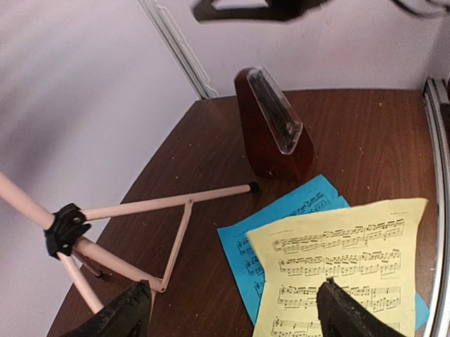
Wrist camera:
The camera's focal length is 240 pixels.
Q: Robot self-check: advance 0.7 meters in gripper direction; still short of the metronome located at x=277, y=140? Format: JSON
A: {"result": false}
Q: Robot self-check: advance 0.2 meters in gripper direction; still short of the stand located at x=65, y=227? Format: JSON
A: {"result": false}
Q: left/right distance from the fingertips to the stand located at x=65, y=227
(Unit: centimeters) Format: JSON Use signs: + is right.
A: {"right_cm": -17.2}
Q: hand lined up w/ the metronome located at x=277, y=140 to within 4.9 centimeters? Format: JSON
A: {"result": false}
